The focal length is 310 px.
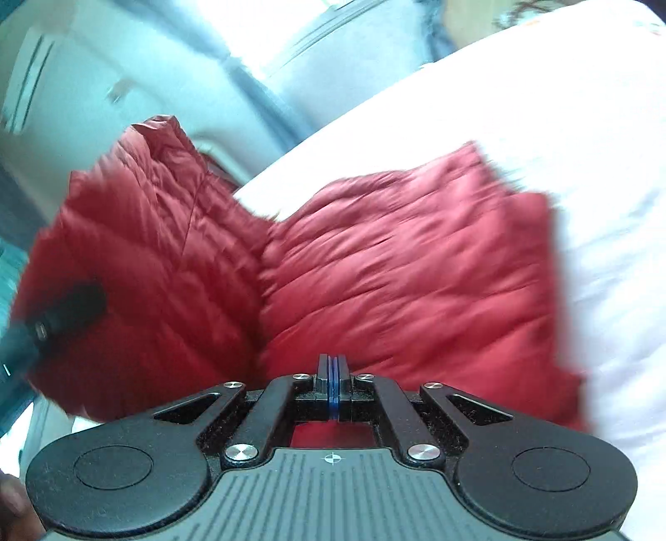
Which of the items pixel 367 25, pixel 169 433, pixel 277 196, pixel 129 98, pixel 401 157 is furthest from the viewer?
pixel 129 98

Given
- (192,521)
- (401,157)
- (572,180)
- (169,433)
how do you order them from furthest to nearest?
1. (401,157)
2. (572,180)
3. (169,433)
4. (192,521)

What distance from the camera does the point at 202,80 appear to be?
44.87 inches

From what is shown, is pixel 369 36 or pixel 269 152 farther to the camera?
pixel 269 152

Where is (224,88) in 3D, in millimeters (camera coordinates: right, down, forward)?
(-514, -940, 1180)

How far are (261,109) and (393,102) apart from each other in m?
0.918

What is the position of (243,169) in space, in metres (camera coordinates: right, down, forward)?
(-0.476, -0.626, 1.524)

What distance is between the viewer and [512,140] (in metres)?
0.249

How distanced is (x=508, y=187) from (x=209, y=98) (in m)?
1.496

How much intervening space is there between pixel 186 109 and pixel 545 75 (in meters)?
1.540

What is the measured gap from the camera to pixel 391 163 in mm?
361

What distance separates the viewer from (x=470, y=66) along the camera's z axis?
1.270ft

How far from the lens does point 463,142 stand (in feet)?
0.974

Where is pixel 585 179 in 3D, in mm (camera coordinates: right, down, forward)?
(199, -86, 173)

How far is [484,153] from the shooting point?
0.266 meters

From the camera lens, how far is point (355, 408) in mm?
92

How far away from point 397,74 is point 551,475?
151.0 cm

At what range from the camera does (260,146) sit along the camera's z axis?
142.8 centimetres

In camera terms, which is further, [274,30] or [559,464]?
[274,30]

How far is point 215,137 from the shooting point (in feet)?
4.531

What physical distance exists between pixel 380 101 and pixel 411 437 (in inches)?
23.69

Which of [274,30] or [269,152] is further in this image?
[269,152]
